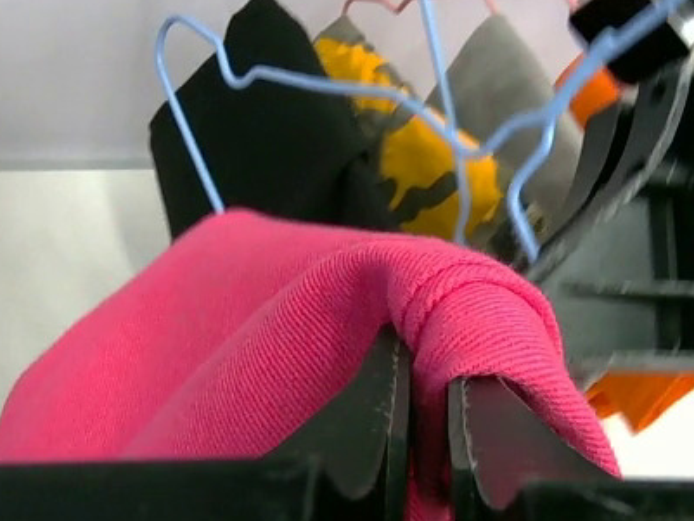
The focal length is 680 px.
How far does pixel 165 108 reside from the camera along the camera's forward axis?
47.7 cm

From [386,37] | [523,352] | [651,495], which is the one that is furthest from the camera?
[386,37]

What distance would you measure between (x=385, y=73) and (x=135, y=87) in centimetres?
31.5

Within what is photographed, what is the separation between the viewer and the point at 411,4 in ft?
2.398

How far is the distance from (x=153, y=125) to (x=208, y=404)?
39.3 centimetres

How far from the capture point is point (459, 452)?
7.9 centimetres

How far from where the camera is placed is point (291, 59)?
402 millimetres

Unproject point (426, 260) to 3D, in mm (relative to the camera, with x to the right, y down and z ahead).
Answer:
(15, 0, 128)

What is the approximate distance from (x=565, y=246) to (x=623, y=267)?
2.3cm

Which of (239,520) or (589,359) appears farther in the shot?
(589,359)

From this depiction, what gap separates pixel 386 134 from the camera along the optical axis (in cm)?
44.7

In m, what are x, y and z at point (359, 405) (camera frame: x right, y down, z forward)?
(0.002, 0.021, 0.097)

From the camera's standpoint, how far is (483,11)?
0.774m

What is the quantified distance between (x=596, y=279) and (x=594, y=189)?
0.042 metres

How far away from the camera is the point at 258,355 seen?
14.0cm

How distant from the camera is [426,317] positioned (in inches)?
4.70

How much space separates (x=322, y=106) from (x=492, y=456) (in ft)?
1.097

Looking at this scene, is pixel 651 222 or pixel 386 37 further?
pixel 386 37

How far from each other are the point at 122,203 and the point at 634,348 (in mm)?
585

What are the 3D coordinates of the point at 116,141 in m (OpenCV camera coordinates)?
(-0.235, -0.123, 0.725)

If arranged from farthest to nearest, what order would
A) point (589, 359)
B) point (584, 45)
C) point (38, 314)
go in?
point (38, 314) → point (584, 45) → point (589, 359)

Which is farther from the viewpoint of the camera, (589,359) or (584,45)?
(584,45)

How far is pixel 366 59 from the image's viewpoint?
0.485 m
